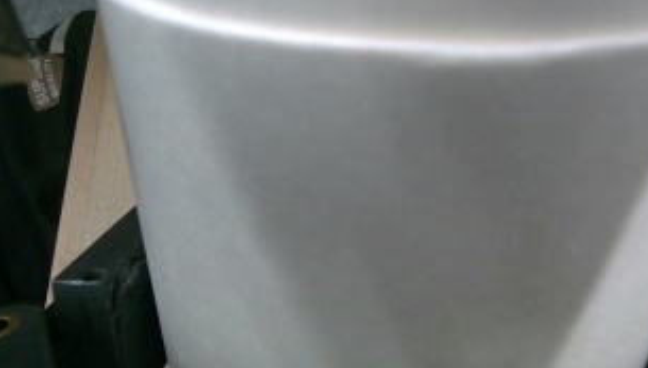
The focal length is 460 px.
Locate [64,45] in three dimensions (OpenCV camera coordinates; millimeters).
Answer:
(-138, -74, 249)

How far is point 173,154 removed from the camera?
4.7 centimetres

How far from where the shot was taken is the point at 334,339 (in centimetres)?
5.1

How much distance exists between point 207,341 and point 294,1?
1.72 inches

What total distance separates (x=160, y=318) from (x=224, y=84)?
0.044 metres

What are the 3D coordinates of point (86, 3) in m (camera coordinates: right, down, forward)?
(-0.485, -0.369, 0.952)

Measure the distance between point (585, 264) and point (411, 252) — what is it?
0.061 ft

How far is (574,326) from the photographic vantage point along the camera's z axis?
5.1 cm

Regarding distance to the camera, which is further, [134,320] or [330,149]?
[134,320]

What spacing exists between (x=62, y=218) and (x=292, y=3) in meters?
0.173

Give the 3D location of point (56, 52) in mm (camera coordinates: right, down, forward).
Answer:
(-142, -70, 249)

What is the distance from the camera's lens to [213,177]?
0.150 feet

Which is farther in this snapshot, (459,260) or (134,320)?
(134,320)

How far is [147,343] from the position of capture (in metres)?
0.073

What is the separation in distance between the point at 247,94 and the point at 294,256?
17 mm

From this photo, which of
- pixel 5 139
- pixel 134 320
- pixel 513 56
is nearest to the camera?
pixel 513 56

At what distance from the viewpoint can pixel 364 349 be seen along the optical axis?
51 millimetres

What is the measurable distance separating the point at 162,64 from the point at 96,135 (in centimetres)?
16.7

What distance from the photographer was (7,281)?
208 mm

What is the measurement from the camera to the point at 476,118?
1.46 inches

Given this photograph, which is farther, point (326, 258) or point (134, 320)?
point (134, 320)

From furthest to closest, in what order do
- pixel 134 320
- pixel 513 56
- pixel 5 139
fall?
pixel 5 139 > pixel 134 320 > pixel 513 56

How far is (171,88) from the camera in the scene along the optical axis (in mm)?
43
